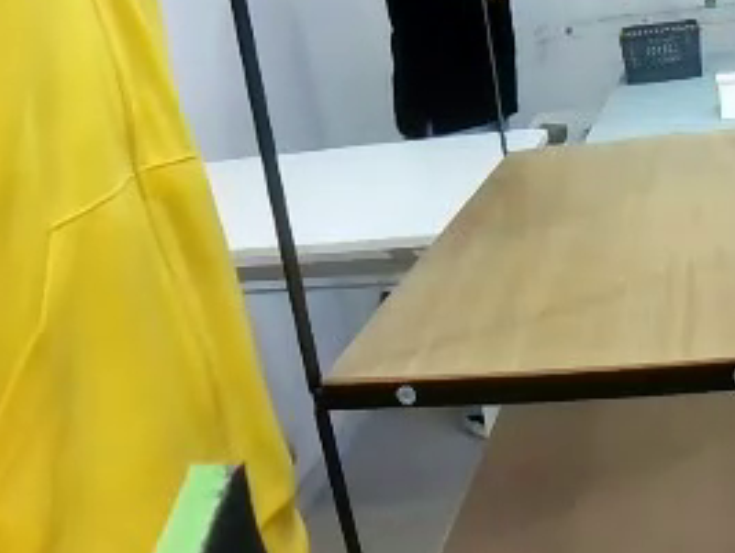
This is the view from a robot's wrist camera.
The range from the camera to the shelf seen at (623, 254) is 0.466 m.
The range from the camera to the spot at (505, 397) is 0.366 m.
The range from the camera to the spot at (488, 507) is 0.570 m.
